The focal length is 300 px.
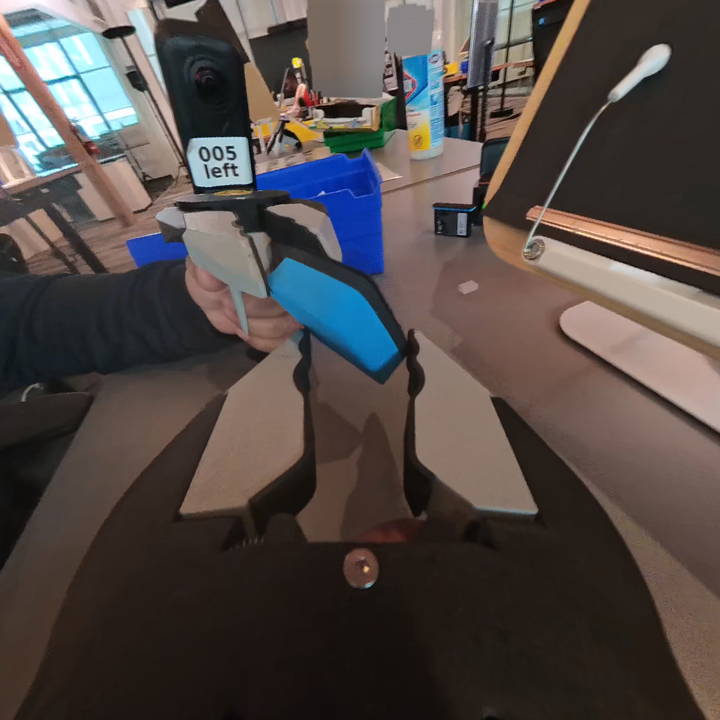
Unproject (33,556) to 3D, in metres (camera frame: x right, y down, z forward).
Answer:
(-0.209, 0.126, 0.193)

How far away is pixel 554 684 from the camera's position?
3.9 centimetres

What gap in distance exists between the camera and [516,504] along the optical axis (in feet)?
0.208

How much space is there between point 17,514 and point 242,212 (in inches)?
15.88

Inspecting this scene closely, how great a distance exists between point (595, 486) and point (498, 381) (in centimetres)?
8.4

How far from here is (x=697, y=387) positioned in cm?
18.7

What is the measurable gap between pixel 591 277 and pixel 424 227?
35.1 cm

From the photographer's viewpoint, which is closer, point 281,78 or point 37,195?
point 37,195

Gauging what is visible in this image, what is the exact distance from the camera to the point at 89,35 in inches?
170.32

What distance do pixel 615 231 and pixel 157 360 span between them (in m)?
0.385

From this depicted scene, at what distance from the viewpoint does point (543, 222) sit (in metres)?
0.178

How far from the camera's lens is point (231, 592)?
0.047 m

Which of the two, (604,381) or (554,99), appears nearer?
(554,99)

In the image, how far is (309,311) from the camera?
0.103 metres

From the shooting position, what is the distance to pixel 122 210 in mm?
4169

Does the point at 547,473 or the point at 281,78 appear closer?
the point at 547,473

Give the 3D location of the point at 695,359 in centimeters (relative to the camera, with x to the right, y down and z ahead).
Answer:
(22.4, 0.0, 20.1)
